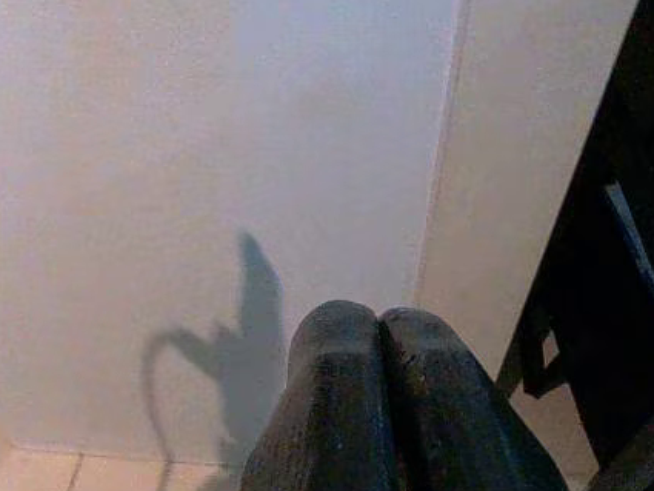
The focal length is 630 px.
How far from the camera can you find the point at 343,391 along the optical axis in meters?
0.069

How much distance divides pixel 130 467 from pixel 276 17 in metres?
0.729

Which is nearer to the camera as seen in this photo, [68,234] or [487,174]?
[487,174]

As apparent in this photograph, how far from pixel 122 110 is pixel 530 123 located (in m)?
0.286

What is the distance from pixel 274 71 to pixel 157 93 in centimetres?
8.7

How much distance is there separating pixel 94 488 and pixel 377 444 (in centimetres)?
93.7

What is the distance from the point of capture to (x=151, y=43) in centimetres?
41.7

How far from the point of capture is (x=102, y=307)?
2.054 feet

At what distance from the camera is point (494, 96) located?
1.344 feet

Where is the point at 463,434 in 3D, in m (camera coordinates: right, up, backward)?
(0.014, -0.020, -0.065)

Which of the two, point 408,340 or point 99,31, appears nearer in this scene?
point 408,340

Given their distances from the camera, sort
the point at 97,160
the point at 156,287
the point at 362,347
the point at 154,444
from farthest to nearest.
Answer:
the point at 154,444 > the point at 156,287 > the point at 97,160 > the point at 362,347

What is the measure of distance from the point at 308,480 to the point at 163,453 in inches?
35.35

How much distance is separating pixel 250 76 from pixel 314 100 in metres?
0.046

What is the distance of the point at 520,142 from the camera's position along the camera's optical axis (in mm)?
435

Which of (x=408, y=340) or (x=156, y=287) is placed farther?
(x=156, y=287)

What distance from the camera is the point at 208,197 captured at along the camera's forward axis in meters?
0.507

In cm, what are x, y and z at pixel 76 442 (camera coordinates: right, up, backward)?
(-36.6, -28.7, -88.8)

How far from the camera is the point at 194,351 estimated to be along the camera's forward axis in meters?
0.668

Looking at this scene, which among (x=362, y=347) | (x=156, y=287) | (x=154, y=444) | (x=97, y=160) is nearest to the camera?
(x=362, y=347)

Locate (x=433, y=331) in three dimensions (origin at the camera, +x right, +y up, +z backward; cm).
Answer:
(1.4, -1.2, -8.4)

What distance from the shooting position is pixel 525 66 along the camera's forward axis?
392 millimetres

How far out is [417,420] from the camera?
6.9 centimetres
